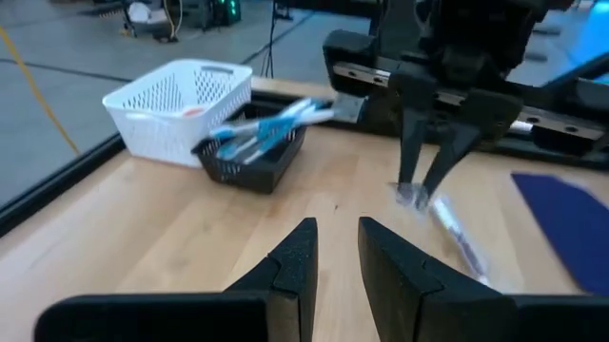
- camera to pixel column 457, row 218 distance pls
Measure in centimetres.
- Approximately 36.4 centimetres.
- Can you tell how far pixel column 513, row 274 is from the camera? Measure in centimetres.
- Approximately 30.5 centimetres.
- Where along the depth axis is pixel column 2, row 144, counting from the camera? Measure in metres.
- Approximately 1.960 metres.
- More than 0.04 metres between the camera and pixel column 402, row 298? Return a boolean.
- True
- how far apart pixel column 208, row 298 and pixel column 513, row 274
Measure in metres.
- Approximately 0.356 metres.
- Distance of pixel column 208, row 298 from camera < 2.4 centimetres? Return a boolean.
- False
